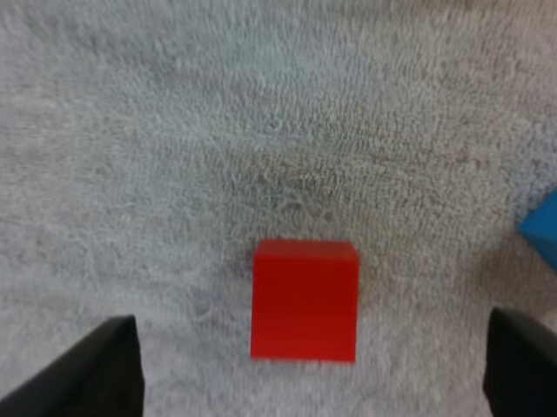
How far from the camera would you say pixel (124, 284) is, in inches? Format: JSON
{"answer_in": 9.2}

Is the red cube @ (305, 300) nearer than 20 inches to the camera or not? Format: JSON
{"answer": true}

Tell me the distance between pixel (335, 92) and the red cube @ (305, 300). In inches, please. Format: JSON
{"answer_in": 3.6}

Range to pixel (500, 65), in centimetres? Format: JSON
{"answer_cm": 22.5}

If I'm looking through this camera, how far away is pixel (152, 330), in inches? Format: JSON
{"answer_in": 9.3}

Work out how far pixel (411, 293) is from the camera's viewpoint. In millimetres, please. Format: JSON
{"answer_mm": 233}

